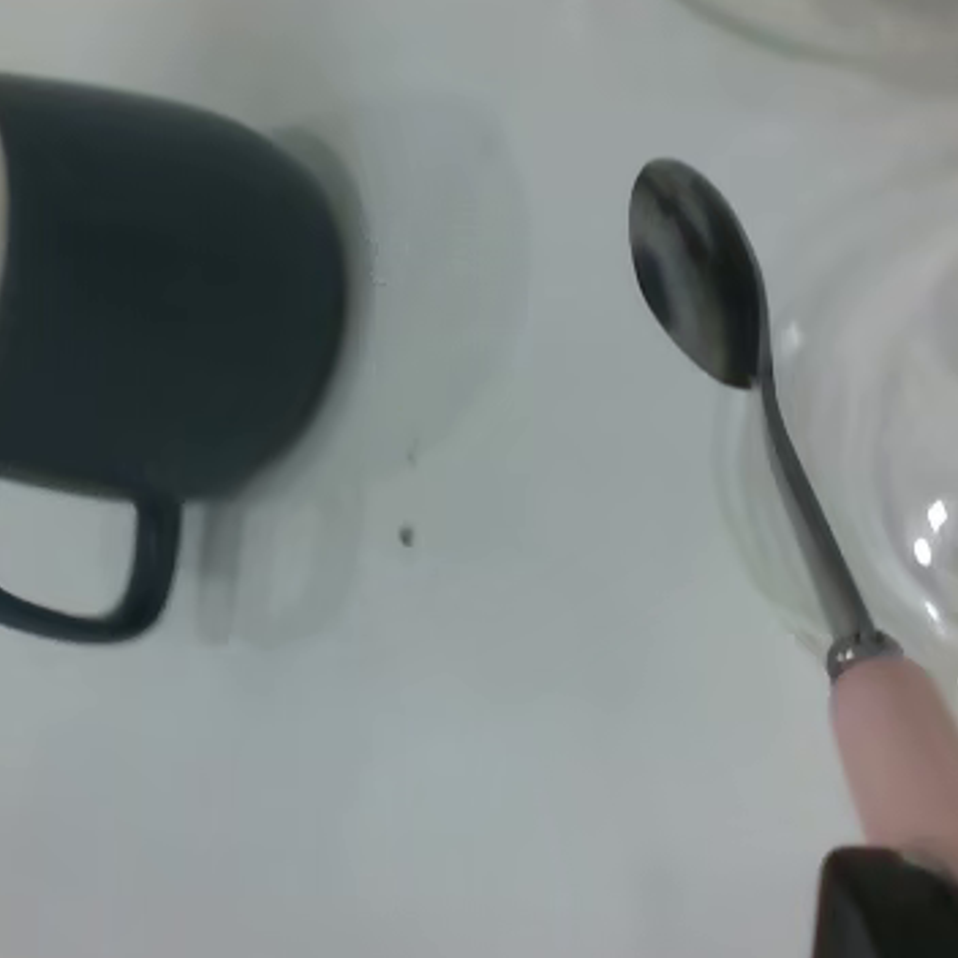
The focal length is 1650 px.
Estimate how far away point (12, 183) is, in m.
0.32
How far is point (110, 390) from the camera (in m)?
0.34
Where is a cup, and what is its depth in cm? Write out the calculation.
Location: (96, 278)
Endpoints: (8, 624), (140, 96)
Span in the image = √((140 - 8)² + (624 - 96)²) = 544 px
Physical span ≈ 11.7 cm
Distance from the camera = focal length × physical span / span in the image = 1650 × 11.7 / 544 = 35.5 cm
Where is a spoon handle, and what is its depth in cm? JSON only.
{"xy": [923, 801], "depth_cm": 13.0}
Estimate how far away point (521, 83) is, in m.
0.34
